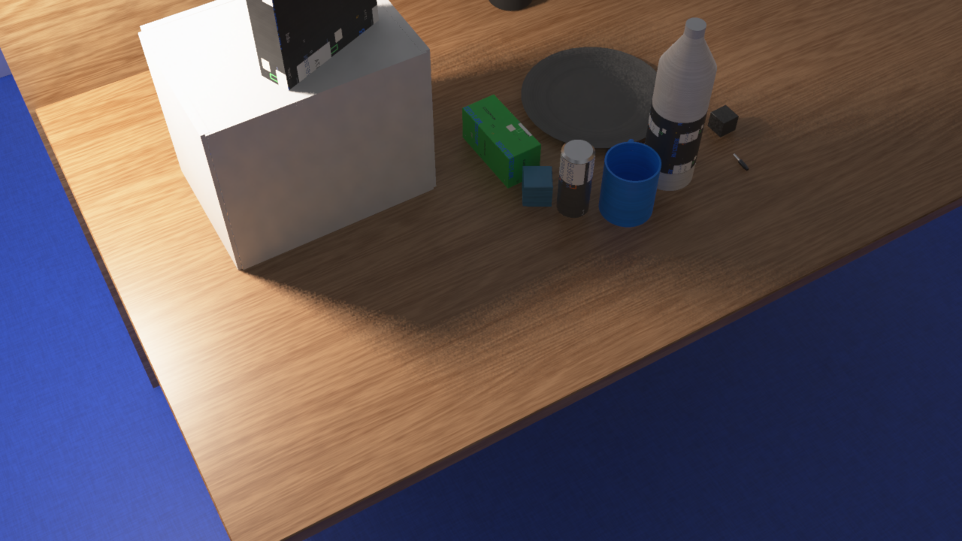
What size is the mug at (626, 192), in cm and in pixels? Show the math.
True span ≈ 13.6 cm
Edges: (620, 226), (636, 142)
Span in the image = √((636 - 620)² + (226 - 142)²) = 86 px
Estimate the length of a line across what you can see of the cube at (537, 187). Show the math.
True span ≈ 6.5 cm
Edges: (537, 166), (537, 206)
Span in the image = 206 - 166 = 40 px
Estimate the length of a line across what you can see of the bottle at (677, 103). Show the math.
True span ≈ 8.6 cm
Edges: (652, 97), (707, 110)
Span in the image = √((707 - 652)² + (110 - 97)²) = 57 px
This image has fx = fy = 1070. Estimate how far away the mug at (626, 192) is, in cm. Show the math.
Distance from the camera = focal length · true span / span in the image = 1070 · 13.6 / 86 = 169.2 cm
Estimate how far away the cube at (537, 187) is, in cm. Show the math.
Distance from the camera = focal length · true span / span in the image = 1070 · 6.5 / 40 = 173.9 cm
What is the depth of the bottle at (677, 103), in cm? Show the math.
Distance from the camera = focal length · true span / span in the image = 1070 · 8.6 / 57 = 161.4 cm
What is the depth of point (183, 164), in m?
1.746
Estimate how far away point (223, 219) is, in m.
1.574
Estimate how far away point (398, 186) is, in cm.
172.2
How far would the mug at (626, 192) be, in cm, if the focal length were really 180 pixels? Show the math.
Distance from the camera = focal length · true span / span in the image = 180 · 13.6 / 86 = 28.5 cm
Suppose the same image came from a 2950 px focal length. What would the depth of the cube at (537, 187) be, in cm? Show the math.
Distance from the camera = focal length · true span / span in the image = 2950 · 6.5 / 40 = 479.4 cm
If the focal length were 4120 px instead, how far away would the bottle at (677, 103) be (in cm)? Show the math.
Distance from the camera = focal length · true span / span in the image = 4120 · 8.6 / 57 = 621.6 cm
